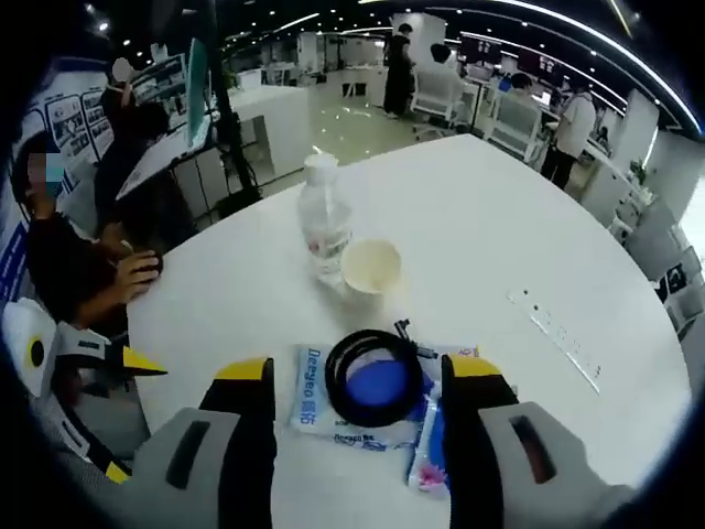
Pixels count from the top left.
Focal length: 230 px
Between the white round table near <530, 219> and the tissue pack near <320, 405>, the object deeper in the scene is the white round table.
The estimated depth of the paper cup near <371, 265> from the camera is 24.4 cm.
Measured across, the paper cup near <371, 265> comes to 6.1 cm.
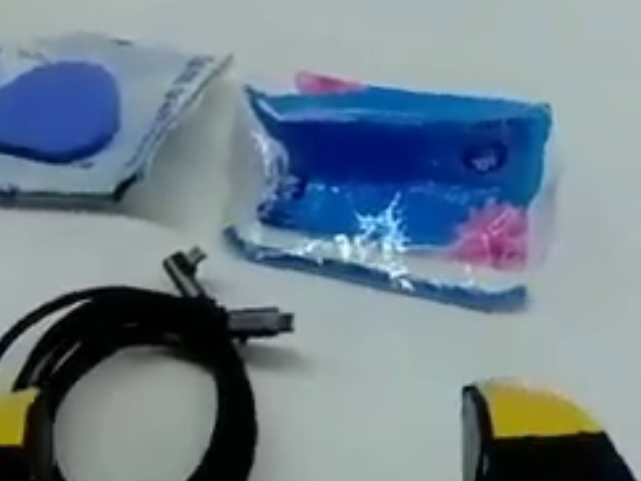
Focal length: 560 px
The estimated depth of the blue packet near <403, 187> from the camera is 23.1 cm.
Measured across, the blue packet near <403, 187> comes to 8.0 cm.
